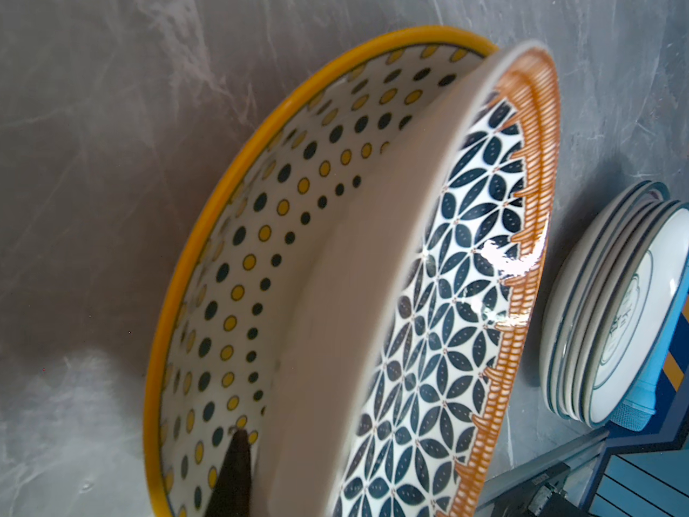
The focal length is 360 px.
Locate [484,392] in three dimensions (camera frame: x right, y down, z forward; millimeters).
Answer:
(71, 67, 220)

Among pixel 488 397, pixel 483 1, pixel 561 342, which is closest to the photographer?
pixel 483 1

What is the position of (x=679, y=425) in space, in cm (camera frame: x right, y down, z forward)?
(49.1, 23.4, 68.8)

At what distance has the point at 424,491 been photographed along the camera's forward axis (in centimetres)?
19.6

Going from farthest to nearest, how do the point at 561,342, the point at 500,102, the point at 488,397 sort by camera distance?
the point at 561,342
the point at 488,397
the point at 500,102

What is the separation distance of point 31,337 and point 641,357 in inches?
19.29

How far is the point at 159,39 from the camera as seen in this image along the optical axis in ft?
0.294

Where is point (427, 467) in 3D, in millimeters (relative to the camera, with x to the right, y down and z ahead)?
(39, 97, 199)

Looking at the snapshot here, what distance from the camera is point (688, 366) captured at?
0.687m

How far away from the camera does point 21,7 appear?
0.067 metres

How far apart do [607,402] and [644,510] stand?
0.473m

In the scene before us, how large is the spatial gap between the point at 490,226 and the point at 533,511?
0.421 metres

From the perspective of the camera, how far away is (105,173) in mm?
89

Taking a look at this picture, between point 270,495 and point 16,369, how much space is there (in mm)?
83

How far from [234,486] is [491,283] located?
0.556 ft

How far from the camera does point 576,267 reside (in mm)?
302

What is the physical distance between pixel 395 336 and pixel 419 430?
0.197ft

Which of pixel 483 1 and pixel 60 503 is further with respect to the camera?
pixel 483 1

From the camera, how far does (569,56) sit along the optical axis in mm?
254

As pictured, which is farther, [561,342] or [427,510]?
[561,342]

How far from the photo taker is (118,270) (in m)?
0.098

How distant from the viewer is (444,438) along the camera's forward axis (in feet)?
0.678

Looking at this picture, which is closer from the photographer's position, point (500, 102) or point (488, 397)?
point (500, 102)
